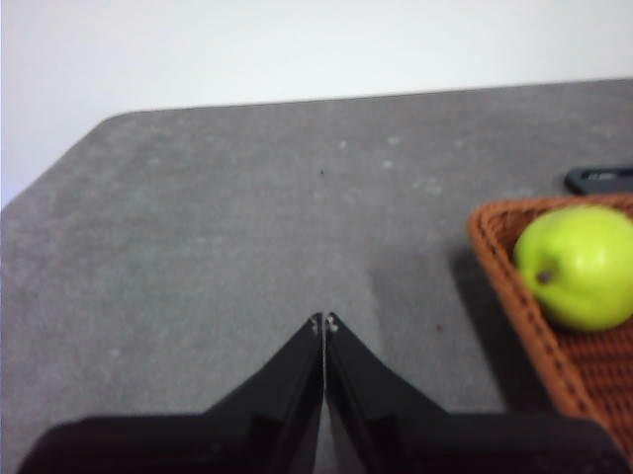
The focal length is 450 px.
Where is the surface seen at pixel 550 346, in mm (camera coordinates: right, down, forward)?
(103, 49, 205)

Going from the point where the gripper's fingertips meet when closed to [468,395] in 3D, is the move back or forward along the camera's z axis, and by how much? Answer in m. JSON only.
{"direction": "forward", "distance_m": 0.125}

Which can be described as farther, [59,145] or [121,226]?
[59,145]

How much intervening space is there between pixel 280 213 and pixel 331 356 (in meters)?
0.342

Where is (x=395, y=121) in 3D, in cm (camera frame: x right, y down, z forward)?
(10.1, -16.4, 63.7)

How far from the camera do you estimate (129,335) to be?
315 mm

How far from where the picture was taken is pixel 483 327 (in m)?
0.301

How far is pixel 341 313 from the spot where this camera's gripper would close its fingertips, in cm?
18.9

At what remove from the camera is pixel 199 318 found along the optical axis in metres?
0.325

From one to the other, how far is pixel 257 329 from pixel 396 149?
32.7cm

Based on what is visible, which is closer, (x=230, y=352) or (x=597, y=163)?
(x=230, y=352)

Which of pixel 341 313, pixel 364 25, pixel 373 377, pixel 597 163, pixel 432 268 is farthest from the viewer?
pixel 364 25

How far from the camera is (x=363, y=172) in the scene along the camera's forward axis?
1.669ft

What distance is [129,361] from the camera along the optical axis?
29.5 cm

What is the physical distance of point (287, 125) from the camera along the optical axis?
652 mm

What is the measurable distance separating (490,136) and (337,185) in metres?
0.225

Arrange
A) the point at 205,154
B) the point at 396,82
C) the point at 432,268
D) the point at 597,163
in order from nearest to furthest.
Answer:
the point at 432,268
the point at 597,163
the point at 205,154
the point at 396,82

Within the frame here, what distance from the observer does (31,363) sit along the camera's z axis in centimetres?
29.8

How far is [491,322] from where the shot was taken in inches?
11.97

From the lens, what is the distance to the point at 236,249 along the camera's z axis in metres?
0.394

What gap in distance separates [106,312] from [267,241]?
0.140 m

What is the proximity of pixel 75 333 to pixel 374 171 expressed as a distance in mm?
331

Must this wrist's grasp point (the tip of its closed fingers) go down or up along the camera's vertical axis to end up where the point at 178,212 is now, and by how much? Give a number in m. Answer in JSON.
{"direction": "up", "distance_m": 0.052}

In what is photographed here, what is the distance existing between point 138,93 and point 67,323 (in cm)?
50.8

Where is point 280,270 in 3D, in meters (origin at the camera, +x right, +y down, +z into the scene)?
(-0.036, 0.027, 0.366)

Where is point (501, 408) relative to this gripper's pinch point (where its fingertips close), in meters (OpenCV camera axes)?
(0.098, 0.068, 0.117)

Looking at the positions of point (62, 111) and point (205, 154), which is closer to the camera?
point (205, 154)
